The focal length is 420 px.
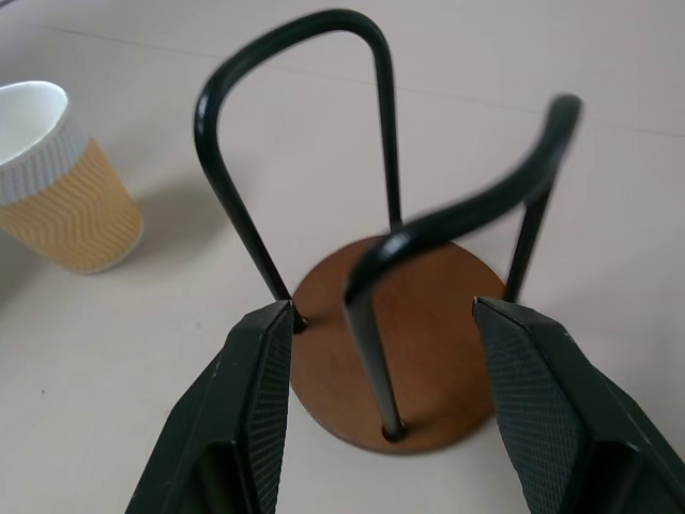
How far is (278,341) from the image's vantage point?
0.08m

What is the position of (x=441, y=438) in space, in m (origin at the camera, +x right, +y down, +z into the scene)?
(0.040, 0.068, 0.161)

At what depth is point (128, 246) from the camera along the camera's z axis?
24.2 centimetres

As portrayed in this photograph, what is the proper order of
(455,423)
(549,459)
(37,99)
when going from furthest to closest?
1. (37,99)
2. (455,423)
3. (549,459)

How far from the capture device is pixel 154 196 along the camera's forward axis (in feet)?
0.91

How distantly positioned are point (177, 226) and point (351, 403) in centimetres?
15.7

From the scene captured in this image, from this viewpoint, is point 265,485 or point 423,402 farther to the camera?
point 423,402

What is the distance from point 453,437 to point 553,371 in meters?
0.11

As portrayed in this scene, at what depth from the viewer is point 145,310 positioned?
0.746 feet

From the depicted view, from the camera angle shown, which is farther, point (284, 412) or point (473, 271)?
point (473, 271)

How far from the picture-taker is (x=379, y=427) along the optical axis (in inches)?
6.55

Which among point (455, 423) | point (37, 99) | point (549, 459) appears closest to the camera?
point (549, 459)

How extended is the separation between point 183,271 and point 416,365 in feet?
0.46

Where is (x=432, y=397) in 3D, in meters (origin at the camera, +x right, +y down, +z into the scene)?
(0.039, 0.056, 0.171)

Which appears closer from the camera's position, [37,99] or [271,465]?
[271,465]

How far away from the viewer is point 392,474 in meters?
0.16

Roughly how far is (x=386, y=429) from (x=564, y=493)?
4.08 inches

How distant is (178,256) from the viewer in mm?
246

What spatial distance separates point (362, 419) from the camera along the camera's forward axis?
0.17m

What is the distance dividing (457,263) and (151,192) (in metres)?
0.20

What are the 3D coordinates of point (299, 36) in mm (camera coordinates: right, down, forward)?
(-11, -63, 117)

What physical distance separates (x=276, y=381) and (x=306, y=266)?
0.471 ft

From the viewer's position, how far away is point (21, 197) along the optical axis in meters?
0.20
